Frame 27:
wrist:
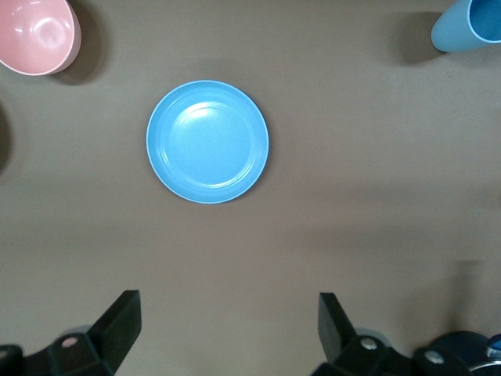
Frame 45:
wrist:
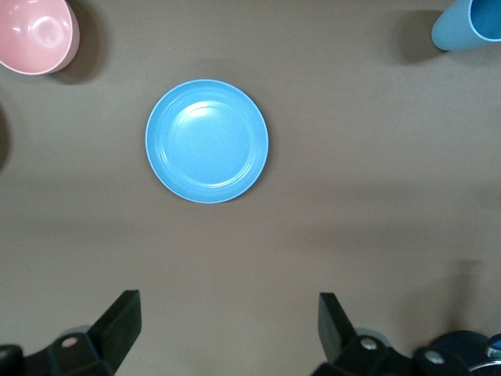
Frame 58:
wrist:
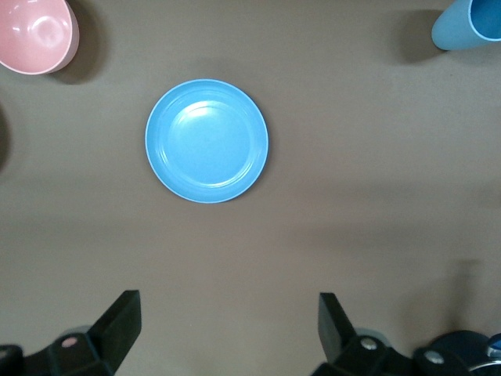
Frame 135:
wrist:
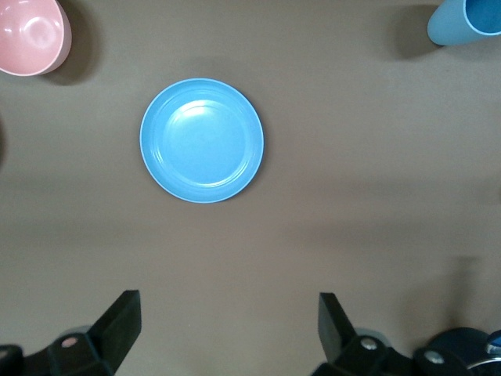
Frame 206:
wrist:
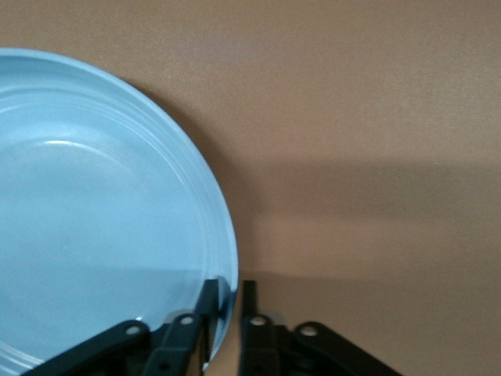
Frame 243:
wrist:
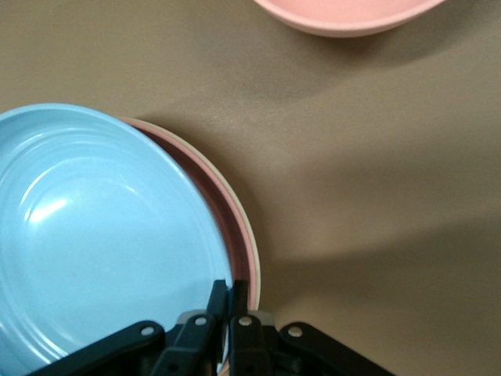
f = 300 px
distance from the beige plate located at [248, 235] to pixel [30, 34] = 22.4 centimetres.
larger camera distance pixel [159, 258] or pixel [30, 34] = Pixel [30, 34].
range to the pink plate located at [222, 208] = 17.2 centimetres.
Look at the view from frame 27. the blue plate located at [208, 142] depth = 50.8 centimetres.
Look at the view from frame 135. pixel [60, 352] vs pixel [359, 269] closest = Pixel [60, 352].
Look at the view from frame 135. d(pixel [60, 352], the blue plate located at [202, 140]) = 42.4 centimetres.
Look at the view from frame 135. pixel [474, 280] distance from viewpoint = 55.6 centimetres.
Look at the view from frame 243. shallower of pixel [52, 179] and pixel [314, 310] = Pixel [52, 179].
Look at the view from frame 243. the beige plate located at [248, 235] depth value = 17.1 centimetres.
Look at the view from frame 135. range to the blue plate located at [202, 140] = 50.2 centimetres.
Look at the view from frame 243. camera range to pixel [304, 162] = 19.4 centimetres.
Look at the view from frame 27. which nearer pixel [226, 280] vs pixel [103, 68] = Pixel [103, 68].
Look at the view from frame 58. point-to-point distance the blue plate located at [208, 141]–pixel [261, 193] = 12.7 centimetres.
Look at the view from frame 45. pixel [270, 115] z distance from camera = 50.0 centimetres.
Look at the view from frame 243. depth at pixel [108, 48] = 21.4 centimetres.
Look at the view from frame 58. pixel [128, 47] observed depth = 48.1 centimetres.
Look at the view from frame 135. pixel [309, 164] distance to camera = 51.4 centimetres.
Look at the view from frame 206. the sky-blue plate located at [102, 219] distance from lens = 16.3 centimetres.
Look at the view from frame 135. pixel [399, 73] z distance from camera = 47.8 centimetres.
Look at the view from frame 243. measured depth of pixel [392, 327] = 19.5 centimetres.
